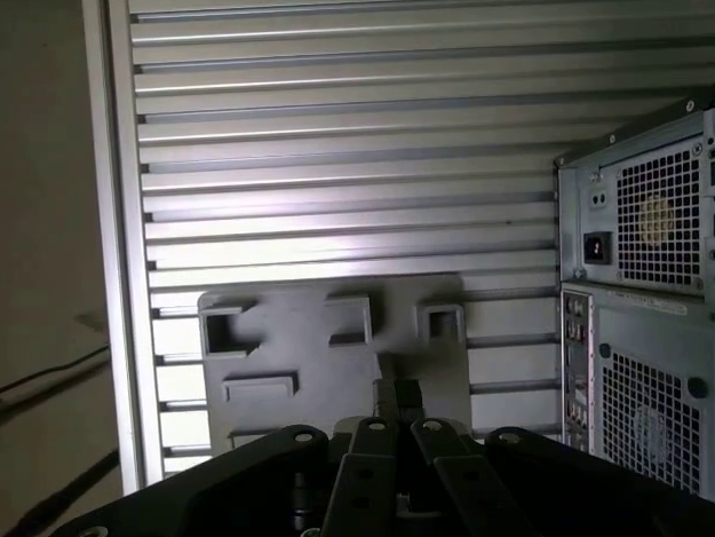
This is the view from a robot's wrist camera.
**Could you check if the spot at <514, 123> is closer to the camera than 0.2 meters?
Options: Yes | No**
No

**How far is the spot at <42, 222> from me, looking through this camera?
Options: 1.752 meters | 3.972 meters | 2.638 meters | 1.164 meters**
1.164 meters

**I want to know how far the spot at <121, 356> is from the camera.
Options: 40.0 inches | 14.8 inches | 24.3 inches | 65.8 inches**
14.8 inches

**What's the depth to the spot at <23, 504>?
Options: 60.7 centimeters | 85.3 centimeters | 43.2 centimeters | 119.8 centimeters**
119.8 centimeters

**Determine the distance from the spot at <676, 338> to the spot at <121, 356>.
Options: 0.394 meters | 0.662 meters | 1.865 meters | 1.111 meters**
0.394 meters

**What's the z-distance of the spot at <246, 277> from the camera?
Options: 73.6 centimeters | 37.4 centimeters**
37.4 centimeters

